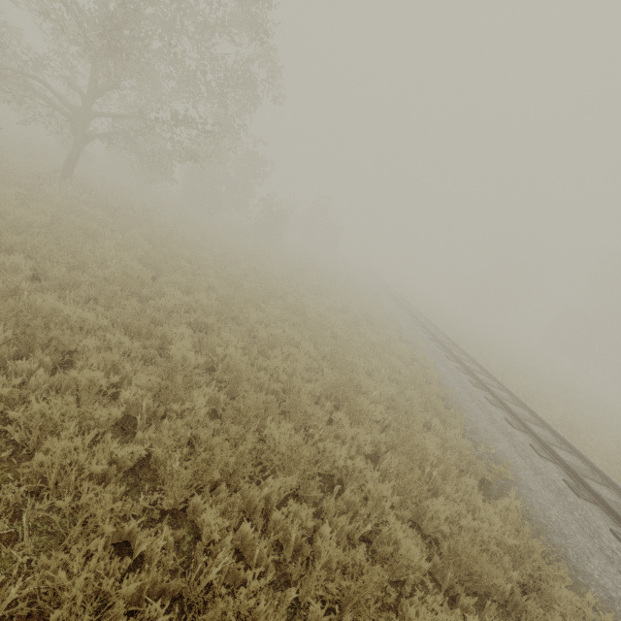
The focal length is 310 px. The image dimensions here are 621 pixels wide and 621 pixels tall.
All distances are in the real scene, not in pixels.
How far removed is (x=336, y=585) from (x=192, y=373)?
364cm

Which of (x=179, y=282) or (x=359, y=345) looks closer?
(x=179, y=282)

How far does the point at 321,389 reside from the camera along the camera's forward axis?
6.85 meters

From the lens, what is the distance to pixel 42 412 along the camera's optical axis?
3.59 metres

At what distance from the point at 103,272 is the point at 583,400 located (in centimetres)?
2829

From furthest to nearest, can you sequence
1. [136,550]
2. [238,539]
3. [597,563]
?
[597,563] → [238,539] → [136,550]

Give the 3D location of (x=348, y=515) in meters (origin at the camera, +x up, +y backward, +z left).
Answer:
(-2.75, -4.16, -0.51)

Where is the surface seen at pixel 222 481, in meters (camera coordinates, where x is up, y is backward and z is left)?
(-2.23, -4.04, 1.14)

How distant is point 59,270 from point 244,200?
70.3ft

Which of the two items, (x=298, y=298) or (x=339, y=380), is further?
(x=298, y=298)

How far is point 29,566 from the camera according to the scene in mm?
2566

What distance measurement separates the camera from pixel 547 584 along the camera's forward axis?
4551 millimetres

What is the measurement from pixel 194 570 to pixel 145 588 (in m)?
0.55

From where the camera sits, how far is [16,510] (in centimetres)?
286

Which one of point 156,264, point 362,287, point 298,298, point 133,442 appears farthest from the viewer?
point 362,287

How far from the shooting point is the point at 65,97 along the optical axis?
19.2 metres

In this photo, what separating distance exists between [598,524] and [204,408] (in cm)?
772

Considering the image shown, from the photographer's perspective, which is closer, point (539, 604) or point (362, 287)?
point (539, 604)

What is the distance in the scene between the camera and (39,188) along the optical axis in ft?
38.0

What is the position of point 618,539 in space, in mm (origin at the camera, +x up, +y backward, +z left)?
(-4250, -5750, -5705)

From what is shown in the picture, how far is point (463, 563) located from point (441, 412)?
4792mm

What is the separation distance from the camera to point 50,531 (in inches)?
111

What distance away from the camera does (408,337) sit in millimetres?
14734
